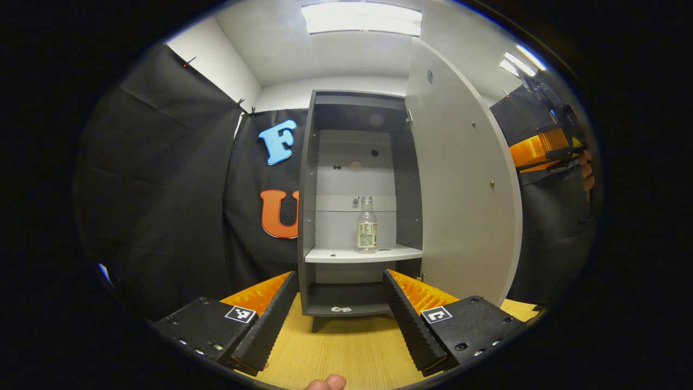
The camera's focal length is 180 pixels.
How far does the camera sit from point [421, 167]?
46.8 centimetres, roughly.

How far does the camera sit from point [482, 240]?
21.8 centimetres, roughly.

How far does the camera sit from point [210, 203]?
71.1 centimetres, roughly.

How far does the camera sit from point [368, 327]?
40.7 centimetres, roughly.

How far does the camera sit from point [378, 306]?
40.7 centimetres, roughly.

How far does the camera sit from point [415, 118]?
47.4 centimetres, roughly.

